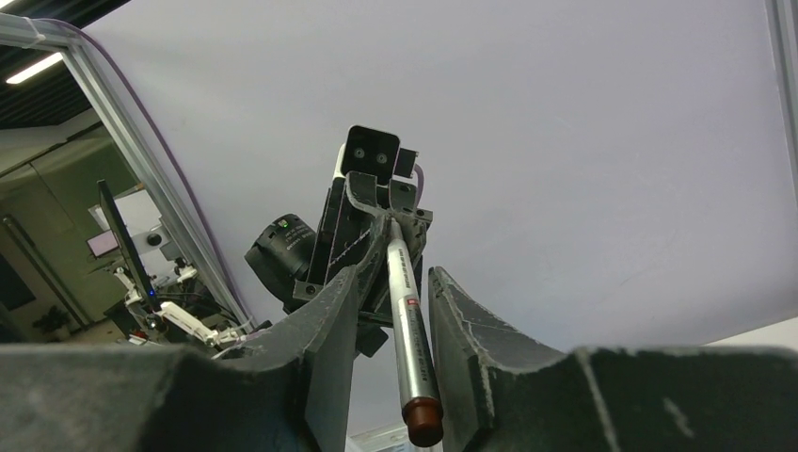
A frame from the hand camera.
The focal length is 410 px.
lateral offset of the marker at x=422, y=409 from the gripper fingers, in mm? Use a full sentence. The left/right gap between the gripper fingers and the marker at x=422, y=409 measures 8 mm to the right.
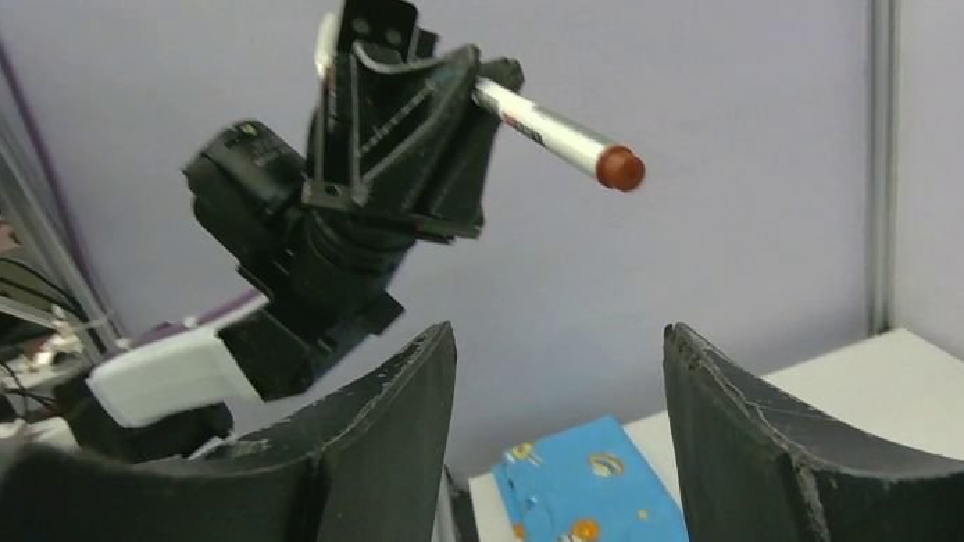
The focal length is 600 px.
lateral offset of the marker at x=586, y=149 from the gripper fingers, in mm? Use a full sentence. The left/right gap between the gripper fingers and the marker at x=586, y=149 measures 7 mm to the right.
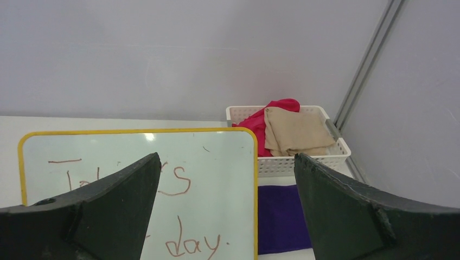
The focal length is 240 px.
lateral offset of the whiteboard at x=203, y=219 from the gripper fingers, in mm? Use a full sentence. The left/right gap between the gripper fingers and the whiteboard at x=203, y=219 measures 38 mm to the left.
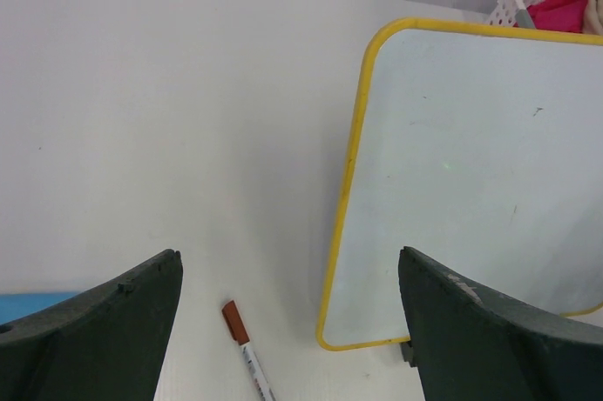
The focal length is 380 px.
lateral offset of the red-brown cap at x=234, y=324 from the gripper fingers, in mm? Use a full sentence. The left/right gap between the gripper fingers and the red-brown cap at x=234, y=324 measures 53 mm to the left.
